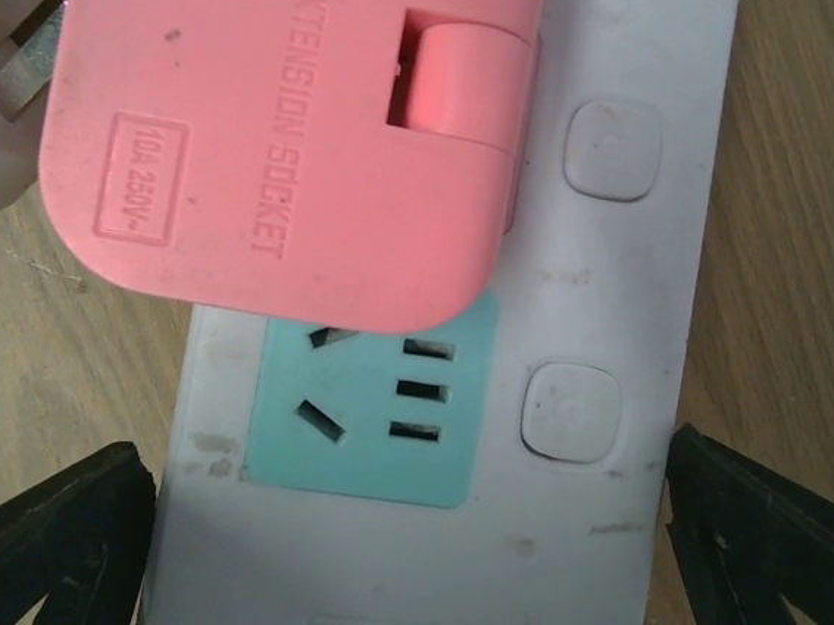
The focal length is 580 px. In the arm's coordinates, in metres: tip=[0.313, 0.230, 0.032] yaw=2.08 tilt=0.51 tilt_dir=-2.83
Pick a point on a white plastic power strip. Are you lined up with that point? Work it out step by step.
White plastic power strip: pixel (547, 540)
Spot straight below the gripper: (411, 472)
Error right in the picture ≈ 0.020 m
Error up in the picture ≈ -0.009 m
Picture right, in the arm's axes = (cos(yaw), sin(yaw)) = (cos(2.08), sin(2.08)) = (-0.487, 0.873)
Picture up, in the arm's axes = (-sin(yaw), cos(yaw)) = (-0.873, -0.487)
Move = error right × picture right + error up × picture up = 0.020 × (-0.487, 0.873) + (-0.009) × (-0.873, -0.487) = (-0.002, 0.022) m
Target = tip + move = (0.313, 0.230) + (-0.002, 0.022) = (0.311, 0.252) m
Distance to move = √((-0.002)² + 0.022²) = 0.022 m
Lined up (within 0.02 m)? 0.022 ≥ 0.02, so no
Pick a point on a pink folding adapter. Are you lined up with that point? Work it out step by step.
Pink folding adapter: pixel (286, 116)
Spot straight below the gripper: (411, 472)
Error right in the picture ≈ -0.017 m
Error up in the picture ≈ 0.051 m
Picture right, in the arm's axes = (cos(yaw), sin(yaw)) = (cos(2.08), sin(2.08)) = (-0.487, 0.873)
Picture up, in the arm's axes = (-sin(yaw), cos(yaw)) = (-0.873, -0.487)
Move = error right × picture right + error up × picture up = -0.017 × (-0.487, 0.873) + 0.051 × (-0.873, -0.487) = (-0.036, -0.040) m
Target = tip + move = (0.313, 0.230) + (-0.036, -0.040) = (0.277, 0.190) m
Distance to move = √((-0.036)² + (-0.040)²) = 0.054 m
Lined up (within 0.02 m)? 0.054 ≥ 0.02, so no
